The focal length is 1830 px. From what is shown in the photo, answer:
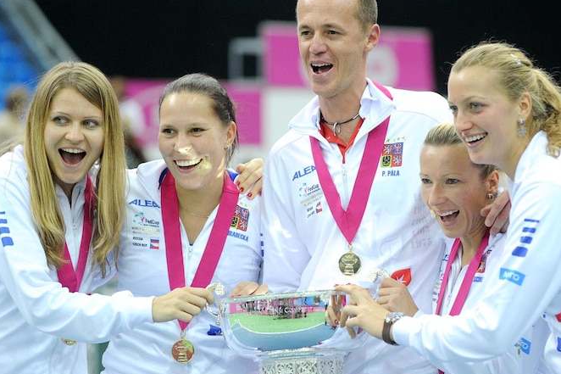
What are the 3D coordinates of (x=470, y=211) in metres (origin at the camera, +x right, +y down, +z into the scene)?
(0.65, 0.08, 6.21)

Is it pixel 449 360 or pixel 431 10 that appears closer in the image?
pixel 449 360

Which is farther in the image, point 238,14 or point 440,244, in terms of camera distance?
point 238,14

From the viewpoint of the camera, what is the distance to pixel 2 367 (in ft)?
20.8

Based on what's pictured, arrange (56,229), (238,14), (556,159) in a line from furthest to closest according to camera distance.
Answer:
(238,14), (56,229), (556,159)

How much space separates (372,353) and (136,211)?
108cm

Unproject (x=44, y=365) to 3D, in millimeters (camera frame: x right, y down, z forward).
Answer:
(-834, 632, 6476)

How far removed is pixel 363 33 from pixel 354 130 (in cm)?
39

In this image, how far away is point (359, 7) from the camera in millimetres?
7138

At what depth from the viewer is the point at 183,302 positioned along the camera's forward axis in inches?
242

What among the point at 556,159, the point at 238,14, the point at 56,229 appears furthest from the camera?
the point at 238,14

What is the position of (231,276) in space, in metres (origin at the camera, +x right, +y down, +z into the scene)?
(-0.18, 0.34, 6.86)

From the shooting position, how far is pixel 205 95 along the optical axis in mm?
6875

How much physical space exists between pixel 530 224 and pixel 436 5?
29.0 meters

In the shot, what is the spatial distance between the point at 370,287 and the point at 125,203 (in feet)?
3.35

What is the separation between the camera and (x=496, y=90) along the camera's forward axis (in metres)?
5.59

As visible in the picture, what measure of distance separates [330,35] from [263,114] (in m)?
14.7

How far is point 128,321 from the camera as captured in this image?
6185mm

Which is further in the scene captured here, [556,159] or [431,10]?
[431,10]

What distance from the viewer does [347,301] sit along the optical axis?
6.06 metres

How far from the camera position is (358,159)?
274 inches

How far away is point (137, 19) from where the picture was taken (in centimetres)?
3083

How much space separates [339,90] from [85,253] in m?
1.22
